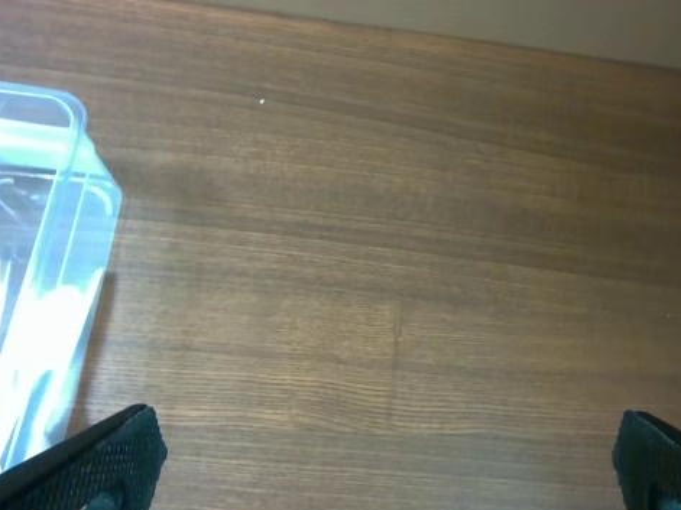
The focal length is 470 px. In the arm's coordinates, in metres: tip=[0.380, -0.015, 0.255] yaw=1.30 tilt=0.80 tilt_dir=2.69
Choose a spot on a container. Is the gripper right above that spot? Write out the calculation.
Container: at (23, 189)
Going straight down, the gripper lands at: (321, 432)
Gap right in the image ≈ -0.241 m
Gap up in the image ≈ 0.175 m
Image right, in the arm's axes = (cos(yaw), sin(yaw)) = (cos(1.30), sin(1.30)) = (0.267, 0.964)
Image up, in the arm's axes = (-sin(yaw), cos(yaw)) = (-0.964, 0.267)
Move = gap right × image right + gap up × image up = -0.241 × (0.267, 0.964) + 0.175 × (-0.964, 0.267) = (-0.233, -0.186) m
New position = tip + move = (0.380, -0.015) + (-0.233, -0.186) = (0.147, -0.201) m
Distance to move = √((-0.233)² + (-0.186)²) = 0.298 m
Lined up (within 0.02 m)? 0.298 ≥ 0.02, so no
